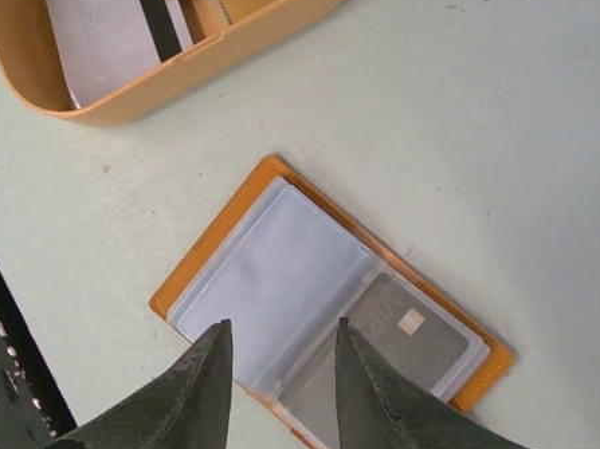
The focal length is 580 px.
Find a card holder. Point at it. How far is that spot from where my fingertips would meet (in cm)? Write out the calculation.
Where the fingertips would meet: at (282, 335), depth: about 14.9 cm
Card holder: at (285, 268), depth: about 28.6 cm
Forward = object depth - fingertip depth = 28.6 - 14.9 = 13.7 cm
Right of the fingertips: about 0.0 cm
Down from the fingertips: about -1.7 cm
Total distance = sqrt(forward^2 + right^2 + down^2) = sqrt(13.7^2 + 0.0^2 + (-1.7)^2) = 13.8 cm
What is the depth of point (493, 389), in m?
0.282
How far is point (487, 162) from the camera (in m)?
0.278
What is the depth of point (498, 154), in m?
0.277
